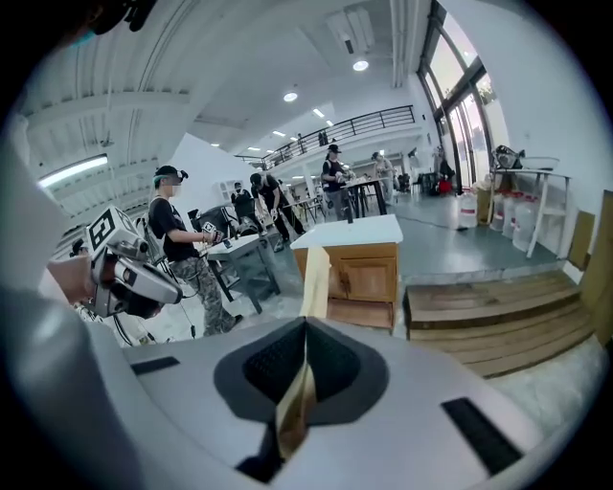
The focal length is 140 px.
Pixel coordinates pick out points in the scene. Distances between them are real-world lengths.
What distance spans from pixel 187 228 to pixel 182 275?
230.7 cm

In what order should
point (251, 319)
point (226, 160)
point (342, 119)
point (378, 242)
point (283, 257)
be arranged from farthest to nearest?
point (342, 119) > point (226, 160) > point (283, 257) > point (251, 319) > point (378, 242)

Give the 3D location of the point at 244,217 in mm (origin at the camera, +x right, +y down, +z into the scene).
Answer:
(-1277, -545, 2728)

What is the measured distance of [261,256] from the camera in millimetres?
1519

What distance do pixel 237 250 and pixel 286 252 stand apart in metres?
1.14

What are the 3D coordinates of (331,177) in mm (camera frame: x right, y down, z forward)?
(381, -1112, 2243)

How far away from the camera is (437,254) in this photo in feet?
3.68

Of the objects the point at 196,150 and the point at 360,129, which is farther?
the point at 360,129

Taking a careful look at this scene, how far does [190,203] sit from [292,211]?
234.8 centimetres

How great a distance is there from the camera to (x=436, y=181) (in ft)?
10.81

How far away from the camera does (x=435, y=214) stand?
6.606 ft

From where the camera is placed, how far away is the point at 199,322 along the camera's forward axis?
145.8 centimetres

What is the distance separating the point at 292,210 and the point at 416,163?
17.043ft

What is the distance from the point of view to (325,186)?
241.0cm

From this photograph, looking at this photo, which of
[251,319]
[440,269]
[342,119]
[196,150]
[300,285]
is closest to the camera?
[440,269]

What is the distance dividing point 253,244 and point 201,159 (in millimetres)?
3590

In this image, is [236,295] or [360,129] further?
[360,129]

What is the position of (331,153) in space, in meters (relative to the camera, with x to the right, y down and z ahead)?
(0.390, -1.542, 2.190)

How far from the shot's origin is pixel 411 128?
371.9cm

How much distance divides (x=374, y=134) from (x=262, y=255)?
19.612 ft

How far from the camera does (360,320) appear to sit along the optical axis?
922 mm

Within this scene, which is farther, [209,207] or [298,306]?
[209,207]

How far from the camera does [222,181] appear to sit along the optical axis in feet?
12.01
